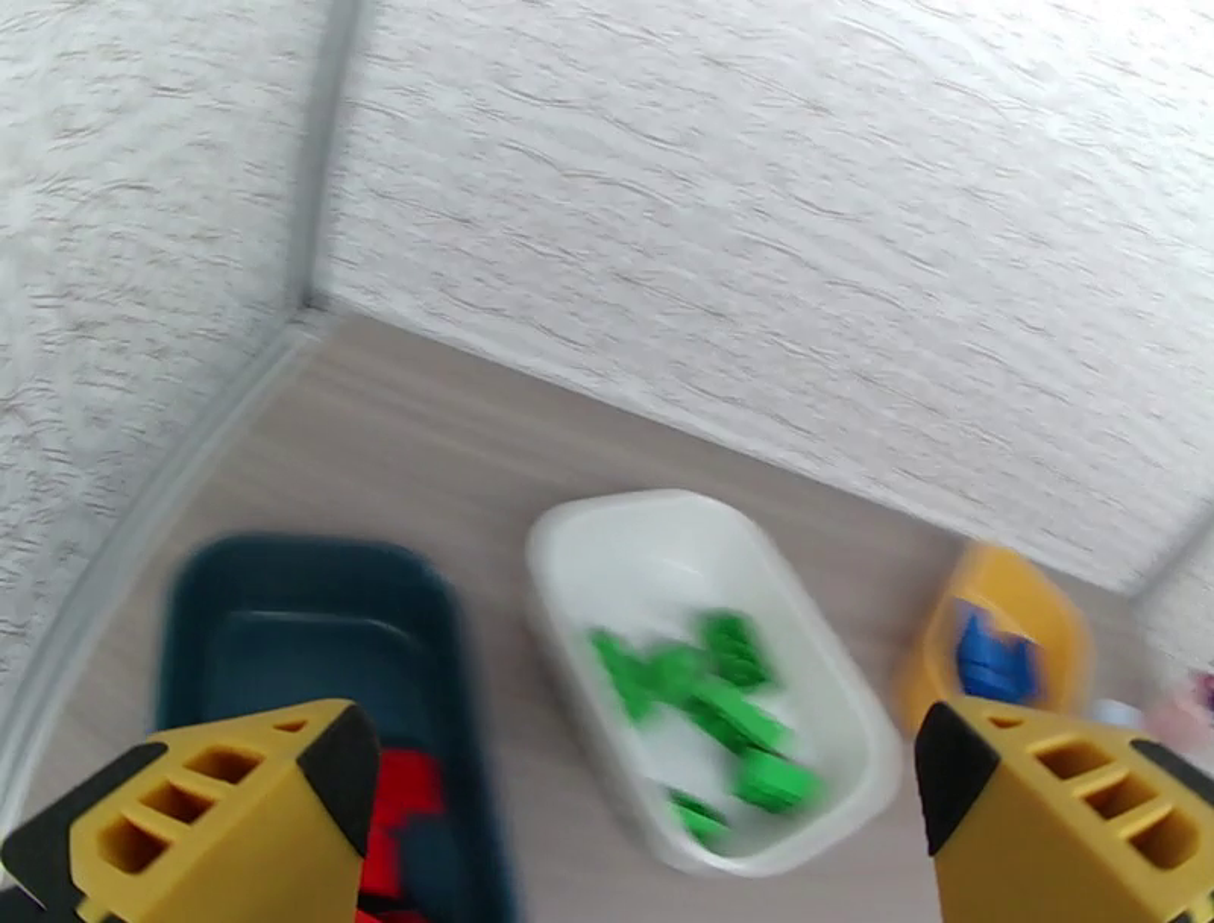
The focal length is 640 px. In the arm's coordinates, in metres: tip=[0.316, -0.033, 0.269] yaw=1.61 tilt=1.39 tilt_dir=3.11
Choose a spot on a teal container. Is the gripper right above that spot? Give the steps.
Teal container: pixel (305, 636)
Spot straight below the gripper: (444, 919)
Error right in the picture ≈ -0.106 m
Error up in the picture ≈ 0.148 m
Picture right, in the arm's axes = (cos(yaw), sin(yaw)) = (cos(1.61), sin(1.61)) = (-0.039, 0.999)
Picture up, in the arm's axes = (-sin(yaw), cos(yaw)) = (-0.999, -0.039)
Move = error right · picture right + error up · picture up = -0.106 · (-0.039, 0.999) + 0.148 · (-0.999, -0.039) = (-0.144, -0.112) m
Target = tip + move = (0.316, -0.033) + (-0.144, -0.112) = (0.172, -0.145) m
Distance to move = √((-0.144)² + (-0.112)²) = 0.182 m
Lined up (within 0.02 m)? 0.182 ≥ 0.02, so no
